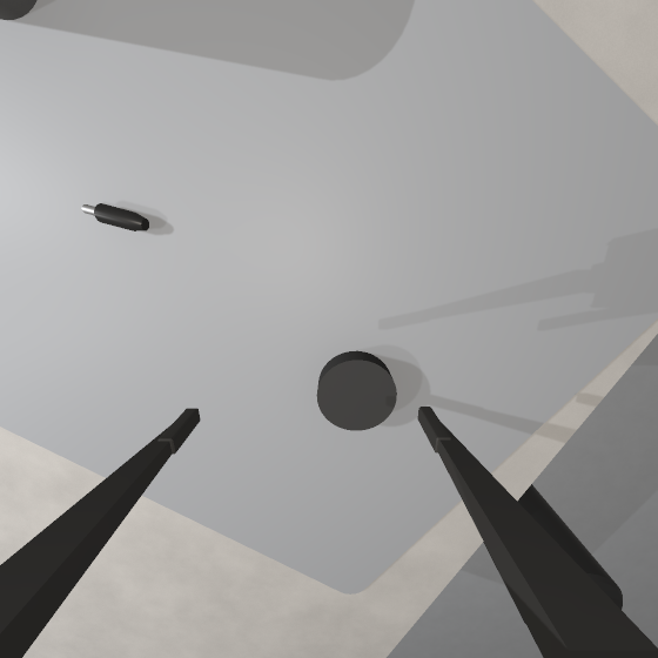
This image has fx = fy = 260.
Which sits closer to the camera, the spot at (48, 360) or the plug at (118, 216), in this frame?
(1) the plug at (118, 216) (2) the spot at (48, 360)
(1)
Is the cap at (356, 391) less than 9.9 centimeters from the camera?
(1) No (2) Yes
(1)
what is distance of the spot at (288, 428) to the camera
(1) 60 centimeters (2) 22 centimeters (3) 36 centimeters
(2)
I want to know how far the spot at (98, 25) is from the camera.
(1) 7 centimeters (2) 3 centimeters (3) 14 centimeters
(3)
